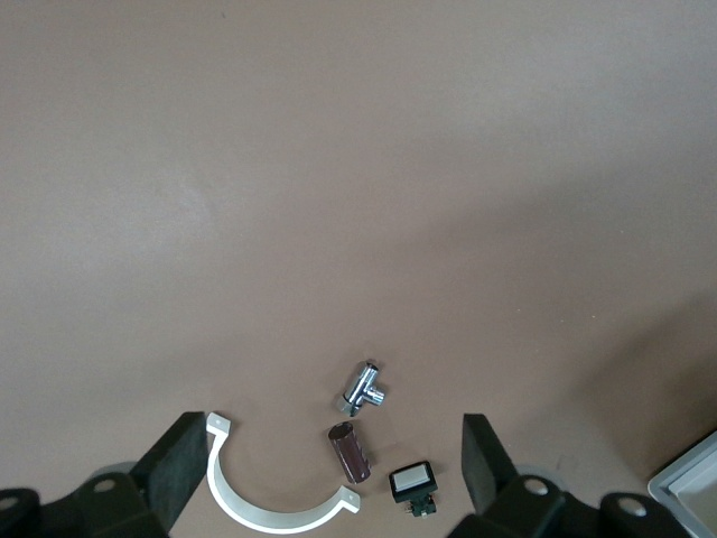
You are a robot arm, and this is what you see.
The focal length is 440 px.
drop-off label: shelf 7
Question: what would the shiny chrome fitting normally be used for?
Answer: connecting pipes or tubes

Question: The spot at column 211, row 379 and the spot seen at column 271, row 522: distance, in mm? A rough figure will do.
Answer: 186

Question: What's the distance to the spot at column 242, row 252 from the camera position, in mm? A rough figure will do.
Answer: 445

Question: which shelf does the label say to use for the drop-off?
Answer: shelf 7

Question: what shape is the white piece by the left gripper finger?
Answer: a curved arc, like a c

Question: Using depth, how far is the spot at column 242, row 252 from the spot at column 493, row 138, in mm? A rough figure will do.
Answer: 278

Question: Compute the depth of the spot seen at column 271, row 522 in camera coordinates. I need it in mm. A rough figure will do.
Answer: 500

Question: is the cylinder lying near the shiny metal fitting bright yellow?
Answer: no, it's dark brown

